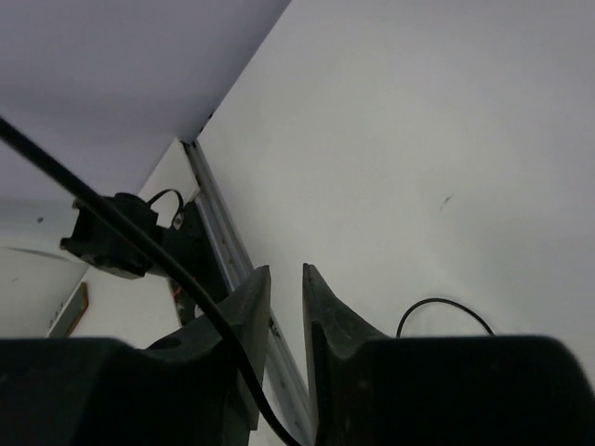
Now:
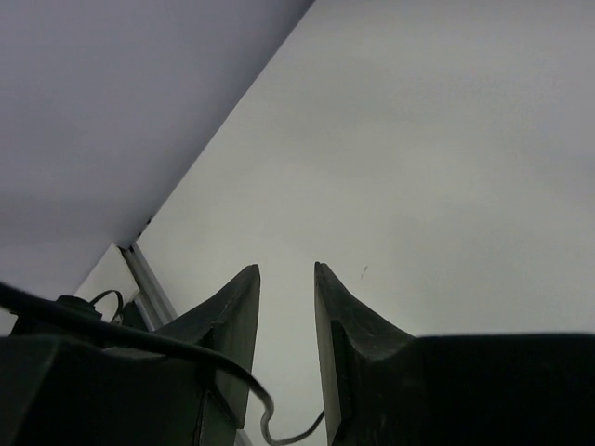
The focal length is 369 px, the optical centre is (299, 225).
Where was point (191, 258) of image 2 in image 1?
[250, 163]
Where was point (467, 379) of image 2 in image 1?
on the gripper
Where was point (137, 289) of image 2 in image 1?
[197, 188]
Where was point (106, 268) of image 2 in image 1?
[169, 164]
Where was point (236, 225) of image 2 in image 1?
[298, 129]
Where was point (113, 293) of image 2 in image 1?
[173, 192]
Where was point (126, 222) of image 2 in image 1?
[188, 116]
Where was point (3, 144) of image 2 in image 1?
[56, 27]
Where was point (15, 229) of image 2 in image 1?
[82, 120]
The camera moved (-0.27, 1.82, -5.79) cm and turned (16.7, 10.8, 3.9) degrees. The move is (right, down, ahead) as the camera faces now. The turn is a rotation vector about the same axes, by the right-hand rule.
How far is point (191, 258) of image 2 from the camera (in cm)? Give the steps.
In image 1: (250, 163)
Lens distortion: small
Corrected for the turn = (250, 163) rotated by (-16.7, -10.8, -3.9) degrees = (176, 277)
Parallax in y = 277 - 258 = 19 px
Pixels from centre = 277 - 225 = 52 px
Depth = (focal length * move down - pixels from centre * move ahead) / parallax = (369 * 1.82 - 52 * (-5.79)) / 19 = (671.58 - (-301.08)) / 19 = 972.66 / 19 = 51.2 cm
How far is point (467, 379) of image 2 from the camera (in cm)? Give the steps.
In image 1: it moves with the camera, so can't triangulate
Estimated depth: about 3.1 cm
